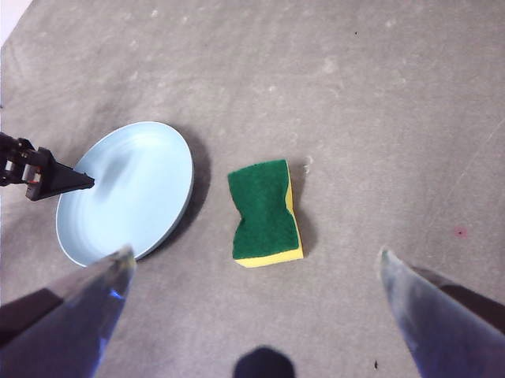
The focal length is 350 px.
Prompt: Sharing only one half of the picture, left or right, which half would mostly show the plate at (x=139, y=165)?
Response: Left

Prompt: When the plate at (x=139, y=165) is dragged toward the photo's centre, which side of it leads, right or left?
Response: Right

